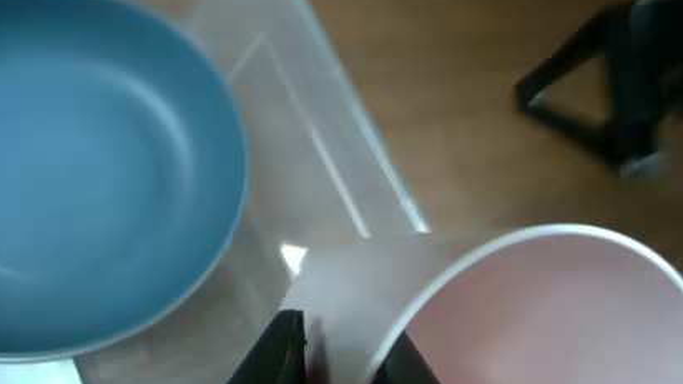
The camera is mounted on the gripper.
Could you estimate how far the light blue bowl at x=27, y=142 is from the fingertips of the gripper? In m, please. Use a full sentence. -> Measured from the fingertips, the light blue bowl at x=27, y=142 is 0.277 meters away.
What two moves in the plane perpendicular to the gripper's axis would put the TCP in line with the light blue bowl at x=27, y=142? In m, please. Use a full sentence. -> In gripper coordinates, pointing the fingers straight at the light blue bowl at x=27, y=142 calls for a shift of 0.178 meters left and 0.060 meters down.
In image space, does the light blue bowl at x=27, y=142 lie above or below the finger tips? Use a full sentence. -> In the camera image, the light blue bowl at x=27, y=142 is above the finger tips.
